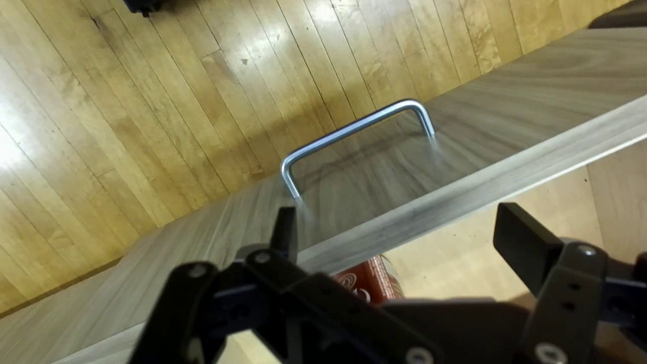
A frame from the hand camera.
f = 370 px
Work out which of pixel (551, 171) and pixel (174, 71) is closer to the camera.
Pixel (551, 171)
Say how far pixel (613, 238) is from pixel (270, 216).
11.2 in
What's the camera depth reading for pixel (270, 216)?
9.7 in
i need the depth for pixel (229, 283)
4.4 in
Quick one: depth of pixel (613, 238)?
12.2 in
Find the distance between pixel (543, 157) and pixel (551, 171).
0.3 in
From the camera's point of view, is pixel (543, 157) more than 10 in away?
No
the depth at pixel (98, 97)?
36.1 in
